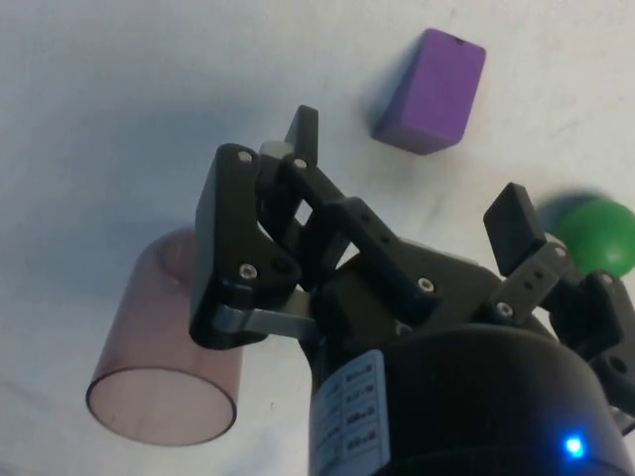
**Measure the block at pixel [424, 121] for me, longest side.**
5.5 cm.

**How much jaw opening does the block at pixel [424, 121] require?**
3.2 cm.

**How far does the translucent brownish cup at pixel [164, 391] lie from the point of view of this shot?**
27.0 cm.

